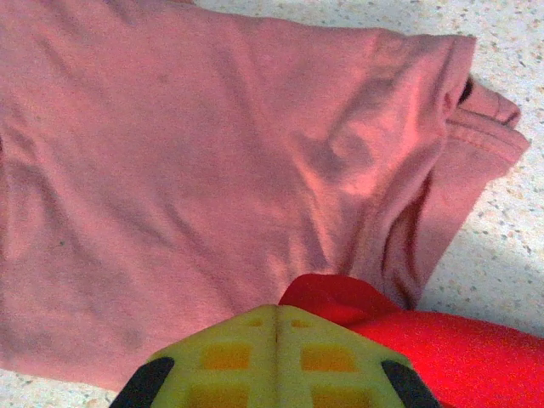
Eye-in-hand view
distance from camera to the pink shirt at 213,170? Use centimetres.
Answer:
It's roughly 16.2 cm from the lens.
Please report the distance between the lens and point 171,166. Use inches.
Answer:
Maybe 6.4 in.
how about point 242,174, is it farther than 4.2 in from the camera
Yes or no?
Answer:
Yes
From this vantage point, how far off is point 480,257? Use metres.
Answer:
Point 480,257 sits about 0.179 m away.
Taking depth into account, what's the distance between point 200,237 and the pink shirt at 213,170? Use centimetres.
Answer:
~3.3 cm
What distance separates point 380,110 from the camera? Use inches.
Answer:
5.8 in.
